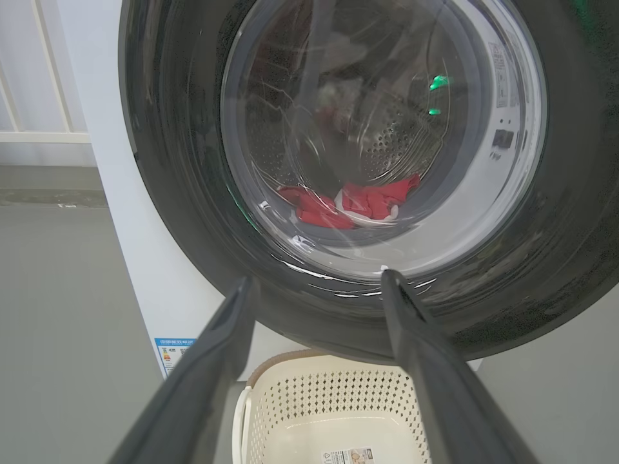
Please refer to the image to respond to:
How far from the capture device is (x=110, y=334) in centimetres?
62.8

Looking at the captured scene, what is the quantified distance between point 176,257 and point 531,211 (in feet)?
1.35

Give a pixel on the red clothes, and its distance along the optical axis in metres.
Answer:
(361,201), 0.438 metres

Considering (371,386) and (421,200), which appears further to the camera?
(371,386)

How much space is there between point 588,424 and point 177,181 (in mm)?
728

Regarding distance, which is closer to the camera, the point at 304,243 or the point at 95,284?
the point at 304,243

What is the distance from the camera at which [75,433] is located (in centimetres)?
47.4

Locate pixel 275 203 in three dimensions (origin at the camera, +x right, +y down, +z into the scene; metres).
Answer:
(-0.043, -0.036, 0.400)

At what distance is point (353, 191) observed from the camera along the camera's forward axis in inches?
17.11

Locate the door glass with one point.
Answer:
(382, 136)

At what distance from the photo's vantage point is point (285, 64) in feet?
1.08

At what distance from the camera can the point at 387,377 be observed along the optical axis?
493 mm

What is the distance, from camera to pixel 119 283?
74.4cm

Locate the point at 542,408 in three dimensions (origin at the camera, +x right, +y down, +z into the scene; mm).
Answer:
(401, 307, 519)

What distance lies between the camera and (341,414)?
1.684ft

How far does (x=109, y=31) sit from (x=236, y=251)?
239mm

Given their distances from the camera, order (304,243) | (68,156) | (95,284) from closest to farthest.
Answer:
(304,243) → (95,284) → (68,156)

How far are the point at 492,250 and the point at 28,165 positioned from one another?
137.9 cm

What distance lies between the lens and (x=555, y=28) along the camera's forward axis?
0.836ft
